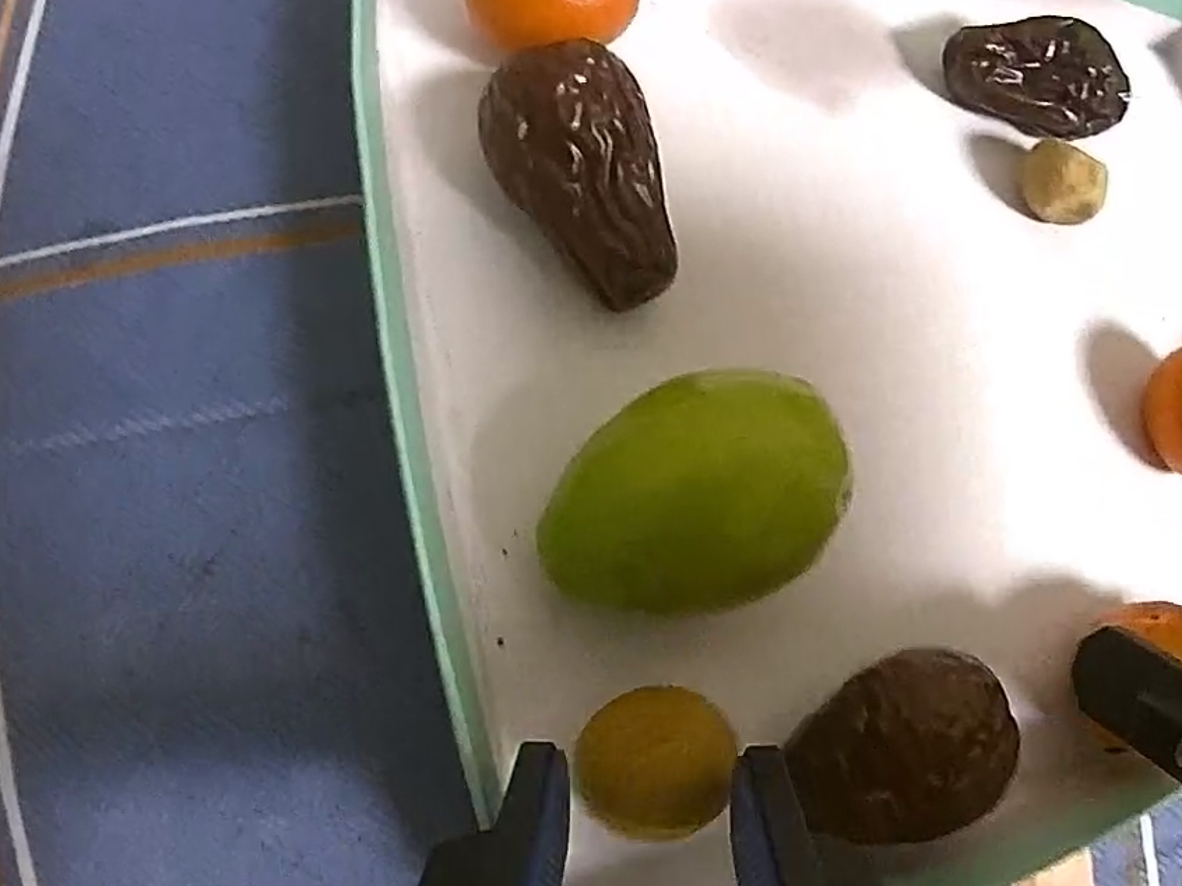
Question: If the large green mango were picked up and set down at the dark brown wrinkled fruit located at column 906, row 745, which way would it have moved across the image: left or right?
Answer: Right

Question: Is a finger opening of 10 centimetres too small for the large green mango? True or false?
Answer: False

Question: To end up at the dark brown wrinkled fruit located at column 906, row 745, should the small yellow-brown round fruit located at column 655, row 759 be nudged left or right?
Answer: Right

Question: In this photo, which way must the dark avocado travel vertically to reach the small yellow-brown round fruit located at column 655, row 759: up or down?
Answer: Down

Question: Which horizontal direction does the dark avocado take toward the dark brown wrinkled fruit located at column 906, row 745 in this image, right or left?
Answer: Right

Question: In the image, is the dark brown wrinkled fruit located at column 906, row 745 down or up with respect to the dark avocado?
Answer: Down

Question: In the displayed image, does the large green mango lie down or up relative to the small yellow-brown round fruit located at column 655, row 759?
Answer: Up

